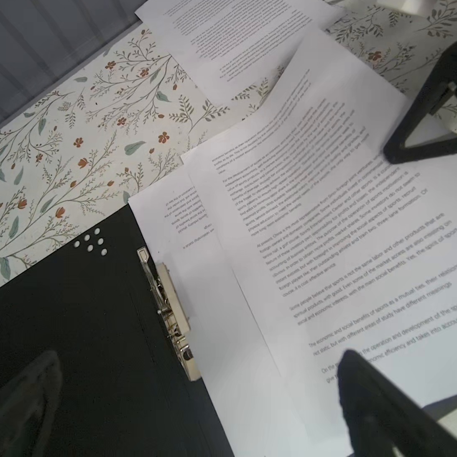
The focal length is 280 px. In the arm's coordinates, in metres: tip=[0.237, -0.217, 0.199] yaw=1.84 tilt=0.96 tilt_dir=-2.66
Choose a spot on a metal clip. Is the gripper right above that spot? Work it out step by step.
Metal clip: at (170, 311)
Going straight down, the gripper lands at: (253, 360)
Offset right in the picture ≈ -0.079 m
Offset up in the picture ≈ 0.041 m
Picture right, in the arm's axes = (cos(yaw), sin(yaw)) = (cos(1.84), sin(1.84)) = (-0.266, 0.964)
Picture up, in the arm's axes = (-sin(yaw), cos(yaw)) = (-0.964, -0.266)
Move = offset right * picture right + offset up * picture up = -0.079 * (-0.266, 0.964) + 0.041 * (-0.964, -0.266) = (-0.019, -0.087) m
Target = tip + move = (0.237, -0.217) + (-0.019, -0.087) = (0.218, -0.304) m
Distance to move = sqrt((-0.019)^2 + (-0.087)^2) = 0.089 m
Lined up (within 0.02 m)? 0.089 >= 0.02, so no
